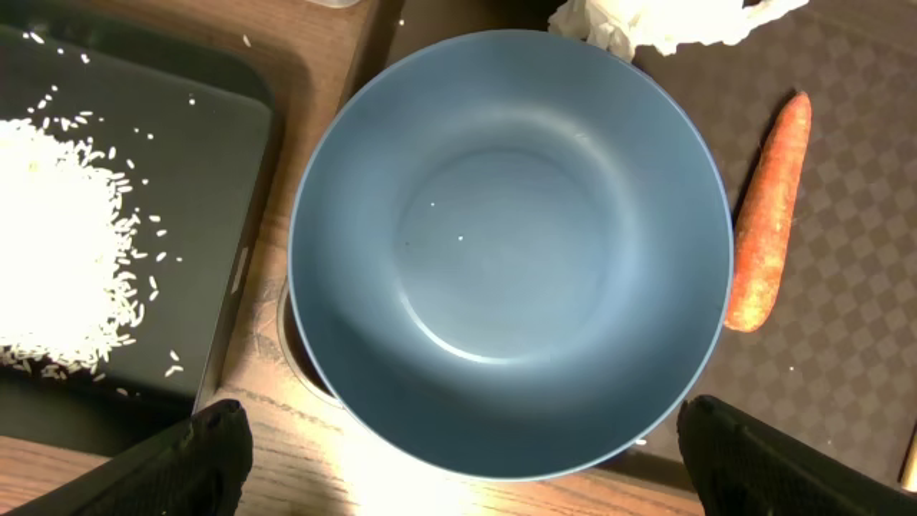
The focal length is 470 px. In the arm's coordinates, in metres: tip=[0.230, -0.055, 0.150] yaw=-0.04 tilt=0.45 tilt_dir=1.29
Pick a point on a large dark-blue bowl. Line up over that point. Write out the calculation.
Large dark-blue bowl: at (510, 231)
Going straight down, the gripper lands at: (426, 315)
Gap right in the picture ≈ 0.045 m
Gap up in the picture ≈ 0.046 m
Picture right, in the arm's axes = (cos(yaw), sin(yaw)) = (cos(-0.04), sin(-0.04)) = (0.999, -0.040)
Picture up, in the arm's axes = (-sin(yaw), cos(yaw)) = (0.040, 0.999)
Move = gap right × picture right + gap up × picture up = 0.045 × (0.999, -0.040) + 0.046 × (0.040, 0.999) = (0.047, 0.044) m
Target = tip + move = (0.230, -0.055) + (0.047, 0.044) = (0.277, -0.011) m
Length of the move = √(0.047² + 0.044²) = 0.064 m
Lined up before moving (within 0.02 m)? 0.064 ≥ 0.02, so no
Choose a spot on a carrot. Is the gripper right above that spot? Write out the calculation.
Carrot: at (765, 217)
Going straight down, the gripper lands at: (426, 315)
Gap right in the picture ≈ 0.177 m
Gap up in the picture ≈ 0.054 m
Picture right, in the arm's axes = (cos(yaw), sin(yaw)) = (cos(-0.04), sin(-0.04)) = (0.999, -0.040)
Picture up, in the arm's axes = (-sin(yaw), cos(yaw)) = (0.040, 0.999)
Move = gap right × picture right + gap up × picture up = 0.177 × (0.999, -0.040) + 0.054 × (0.040, 0.999) = (0.179, 0.047) m
Target = tip + move = (0.230, -0.055) + (0.179, 0.047) = (0.409, -0.008) m
Length of the move = √(0.179² + 0.047²) = 0.185 m
Lined up (within 0.02 m)? 0.185 ≥ 0.02, so no
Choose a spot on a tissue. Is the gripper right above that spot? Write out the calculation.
Tissue: at (619, 23)
Going straight down, the gripper lands at: (426, 315)
Gap right in the picture ≈ 0.095 m
Gap up in the picture ≈ 0.151 m
Picture right, in the arm's axes = (cos(yaw), sin(yaw)) = (cos(-0.04), sin(-0.04)) = (0.999, -0.040)
Picture up, in the arm's axes = (-sin(yaw), cos(yaw)) = (0.040, 0.999)
Move = gap right × picture right + gap up × picture up = 0.095 × (0.999, -0.040) + 0.151 × (0.040, 0.999) = (0.101, 0.147) m
Target = tip + move = (0.230, -0.055) + (0.101, 0.147) = (0.331, 0.092) m
Length of the move = √(0.101² + 0.147²) = 0.178 m
Lined up (within 0.02 m)? 0.178 ≥ 0.02, so no
